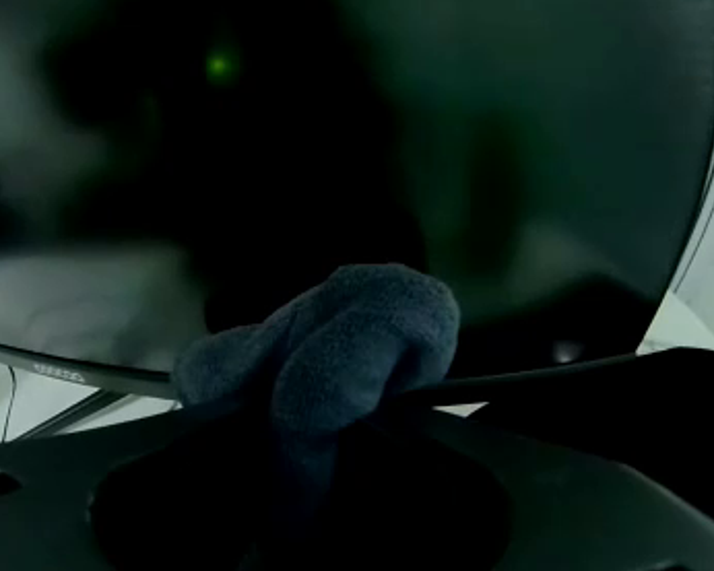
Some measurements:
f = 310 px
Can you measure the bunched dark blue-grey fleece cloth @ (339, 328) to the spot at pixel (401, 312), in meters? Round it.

roughly 0.02m

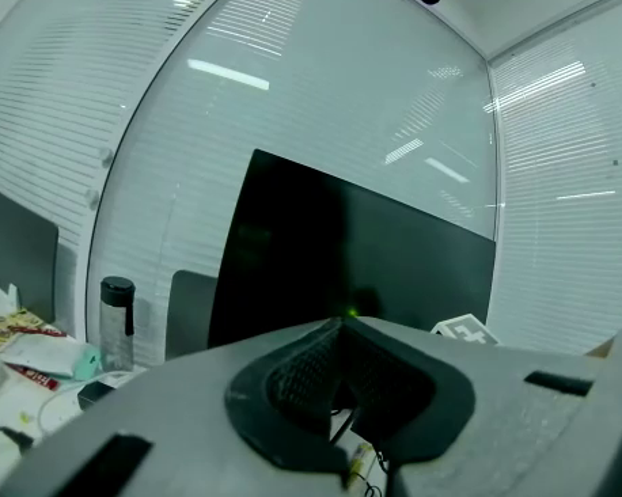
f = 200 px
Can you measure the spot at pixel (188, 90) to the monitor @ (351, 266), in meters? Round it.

roughly 0.55m

